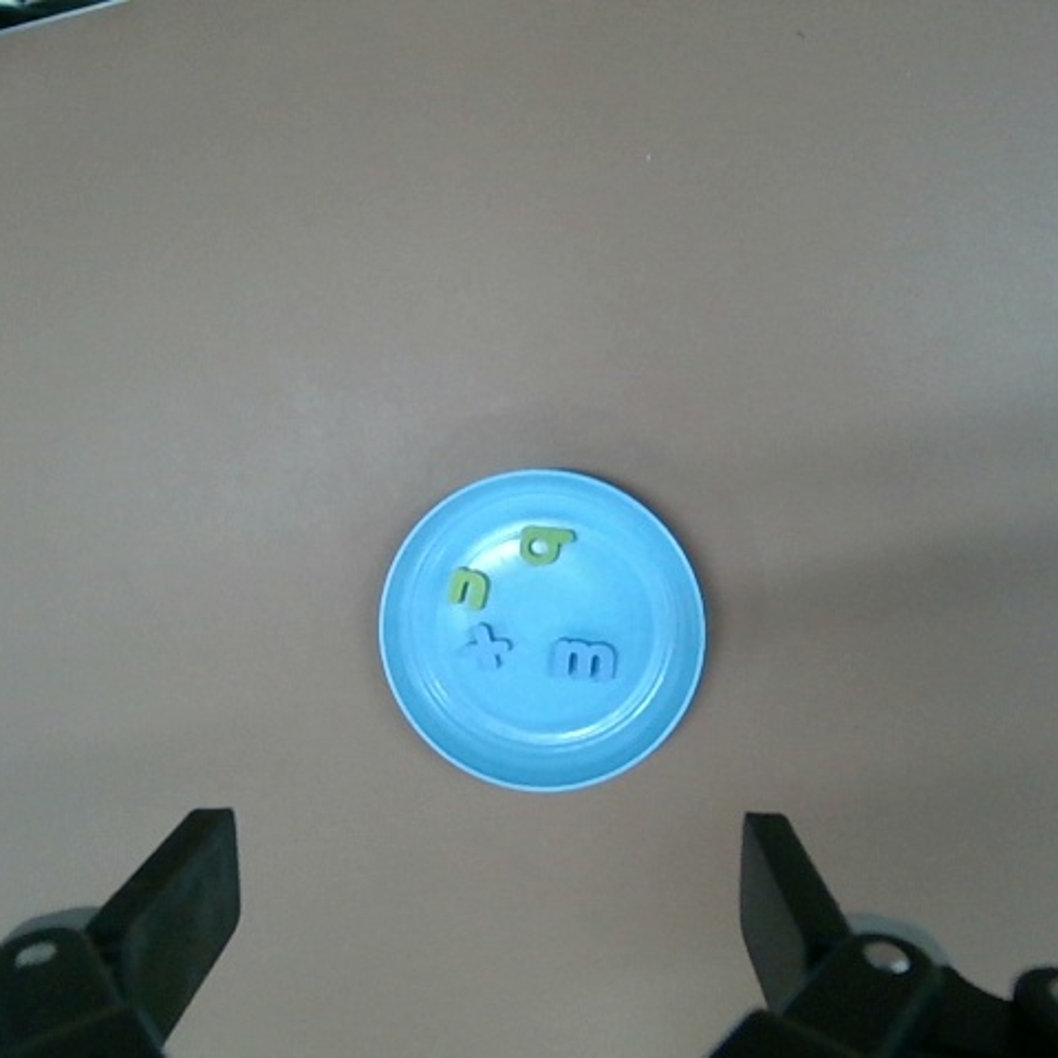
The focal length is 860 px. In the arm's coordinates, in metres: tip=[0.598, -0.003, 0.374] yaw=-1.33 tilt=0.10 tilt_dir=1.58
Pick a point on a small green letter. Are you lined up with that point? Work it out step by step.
Small green letter: pixel (543, 541)
Where the gripper would land: (585, 597)
Error right in the picture ≈ -0.025 m
Error up in the picture ≈ 0.036 m
Picture right, in the arm's axes = (cos(yaw), sin(yaw)) = (cos(-1.33), sin(-1.33)) = (0.238, -0.971)
Picture up, in the arm's axes = (-sin(yaw), cos(yaw)) = (0.971, 0.238)
Move = error right × picture right + error up × picture up = -0.025 × (0.238, -0.971) + 0.036 × (0.971, 0.238) = (0.029, 0.033) m
Target = tip + move = (0.598, -0.003) + (0.029, 0.033) = (0.627, 0.030) m
Distance to move = √(0.029² + 0.033²) = 0.044 m
Lined up (within 0.02 m)? 0.044 ≥ 0.02, so no
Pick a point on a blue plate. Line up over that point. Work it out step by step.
Blue plate: pixel (543, 622)
Where the gripper would land: (585, 597)
Error right in the picture ≈ -0.026 m
Error up in the picture ≈ -0.015 m
Picture right, in the arm's axes = (cos(yaw), sin(yaw)) = (cos(-1.33), sin(-1.33)) = (0.238, -0.971)
Picture up, in the arm's axes = (-sin(yaw), cos(yaw)) = (0.971, 0.238)
Move = error right × picture right + error up × picture up = -0.026 × (0.238, -0.971) + (-0.015) × (0.971, 0.238) = (-0.021, 0.022) m
Target = tip + move = (0.598, -0.003) + (-0.021, 0.022) = (0.577, 0.019) m
Distance to move = √((-0.021)² + 0.022²) = 0.030 m
Lined up already (within 0.02 m)? 0.030 ≥ 0.02, so no
